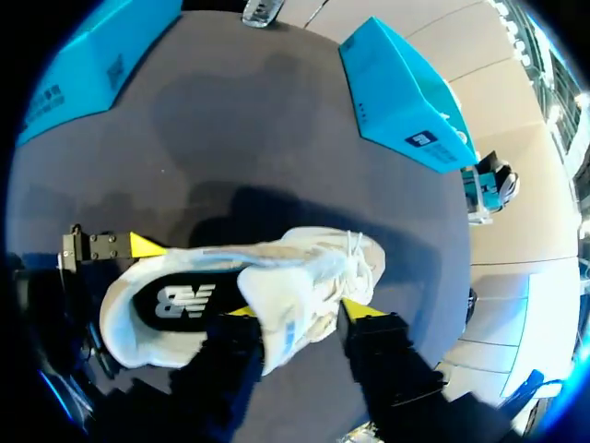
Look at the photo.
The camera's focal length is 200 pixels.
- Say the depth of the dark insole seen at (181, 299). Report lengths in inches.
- 5.1 in
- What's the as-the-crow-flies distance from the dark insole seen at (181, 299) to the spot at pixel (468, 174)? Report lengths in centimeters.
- 201.4 cm
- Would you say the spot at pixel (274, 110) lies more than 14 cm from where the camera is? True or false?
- True
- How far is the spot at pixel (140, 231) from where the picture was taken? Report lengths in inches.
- 5.8 in
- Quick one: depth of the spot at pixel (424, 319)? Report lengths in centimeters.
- 37.4 cm
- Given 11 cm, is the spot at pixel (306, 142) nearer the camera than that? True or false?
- False
